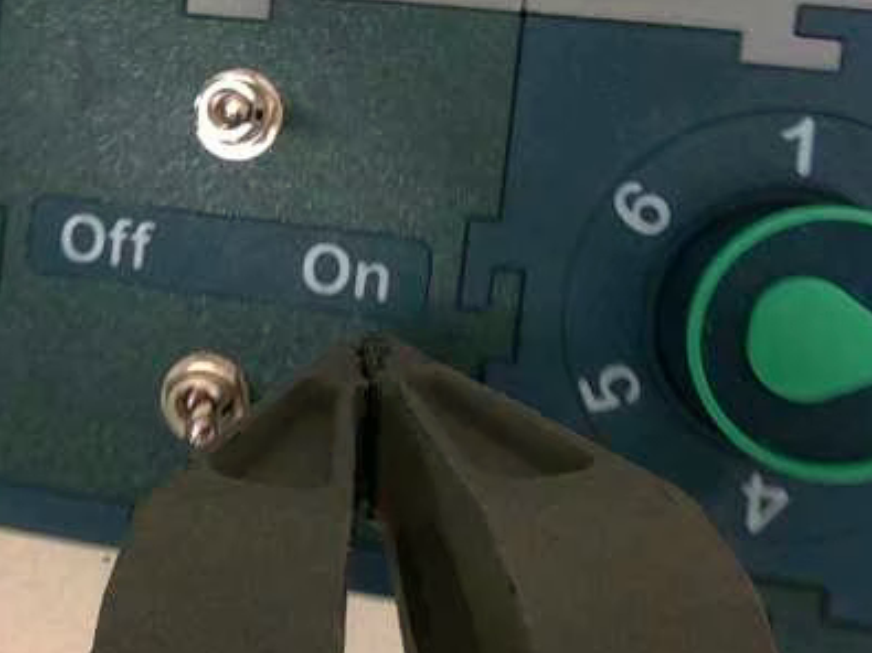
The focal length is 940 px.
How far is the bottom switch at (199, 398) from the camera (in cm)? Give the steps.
Physical span ≈ 1.8 cm
Edges: (169, 429), (234, 364)
Span in pixels = √((234 - 169)² + (429 - 364)²) = 92 px
Distance = focal length × physical span / span in pixels = 940 × 1.8 / 92 = 18.4 cm
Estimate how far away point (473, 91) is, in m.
0.170
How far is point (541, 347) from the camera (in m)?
0.168
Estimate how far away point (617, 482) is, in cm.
8.6
